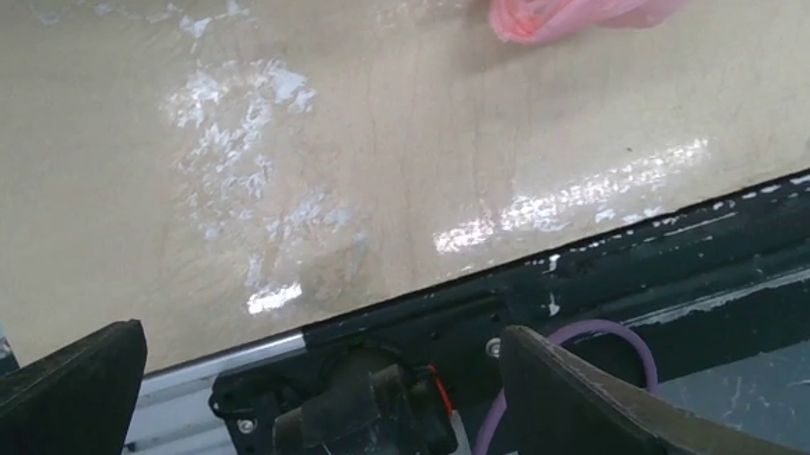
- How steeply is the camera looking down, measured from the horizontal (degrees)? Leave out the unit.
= 77
